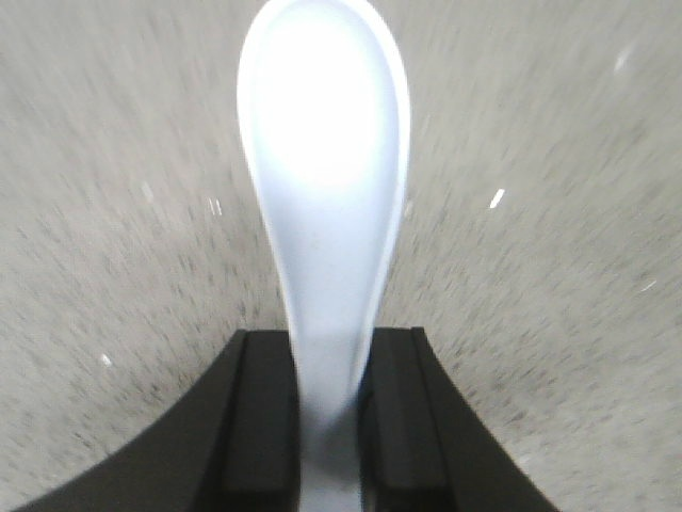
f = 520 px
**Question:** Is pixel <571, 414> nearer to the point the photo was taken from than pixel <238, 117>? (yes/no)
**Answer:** Yes

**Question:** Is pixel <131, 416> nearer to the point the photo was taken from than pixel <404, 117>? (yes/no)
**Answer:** Yes

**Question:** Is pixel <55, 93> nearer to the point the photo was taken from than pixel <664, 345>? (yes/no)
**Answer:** No

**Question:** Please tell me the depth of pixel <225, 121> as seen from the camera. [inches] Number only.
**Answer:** 11.2

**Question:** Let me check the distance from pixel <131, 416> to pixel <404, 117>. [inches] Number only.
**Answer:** 7.8

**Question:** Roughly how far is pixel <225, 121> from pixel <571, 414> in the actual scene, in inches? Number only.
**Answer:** 8.7

